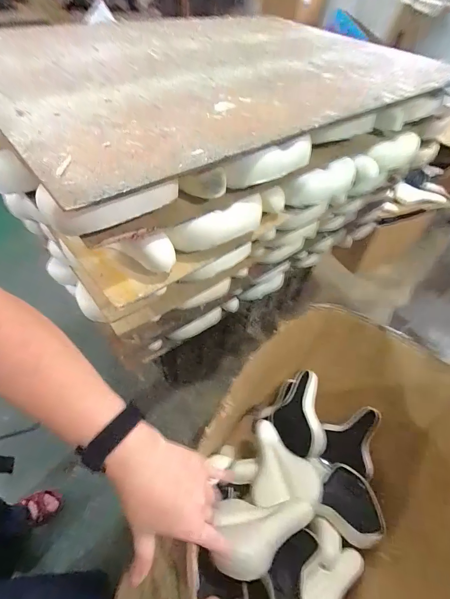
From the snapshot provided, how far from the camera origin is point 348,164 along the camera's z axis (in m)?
0.634

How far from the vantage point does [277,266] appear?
867 mm

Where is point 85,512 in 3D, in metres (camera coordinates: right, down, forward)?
(-0.437, 0.664, 0.952)

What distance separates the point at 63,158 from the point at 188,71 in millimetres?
419

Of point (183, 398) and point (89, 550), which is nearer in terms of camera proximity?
point (89, 550)

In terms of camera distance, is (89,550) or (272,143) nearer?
(272,143)

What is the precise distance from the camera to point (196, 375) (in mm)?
1238

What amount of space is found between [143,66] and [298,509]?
1.013 metres

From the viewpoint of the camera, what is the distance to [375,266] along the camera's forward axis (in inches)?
72.99

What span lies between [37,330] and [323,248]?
0.878m

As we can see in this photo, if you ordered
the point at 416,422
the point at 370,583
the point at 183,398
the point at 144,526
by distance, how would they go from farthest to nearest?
the point at 183,398 > the point at 416,422 > the point at 370,583 > the point at 144,526

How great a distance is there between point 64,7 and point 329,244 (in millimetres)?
2236

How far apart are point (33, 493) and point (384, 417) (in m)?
1.113

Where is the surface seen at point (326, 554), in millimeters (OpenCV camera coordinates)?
(250, 629, 752)

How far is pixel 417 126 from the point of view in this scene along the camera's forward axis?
0.828m

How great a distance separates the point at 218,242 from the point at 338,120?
1.080ft

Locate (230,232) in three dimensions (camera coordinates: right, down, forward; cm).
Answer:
(0.9, -11.7, 52.7)

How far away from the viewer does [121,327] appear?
61.1 centimetres

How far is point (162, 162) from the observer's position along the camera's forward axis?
1.292 ft

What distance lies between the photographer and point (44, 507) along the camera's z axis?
942 mm

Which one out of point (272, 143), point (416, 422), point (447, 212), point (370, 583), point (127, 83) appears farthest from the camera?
point (447, 212)

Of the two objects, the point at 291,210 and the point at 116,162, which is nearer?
the point at 116,162

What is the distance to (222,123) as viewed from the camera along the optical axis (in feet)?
1.636
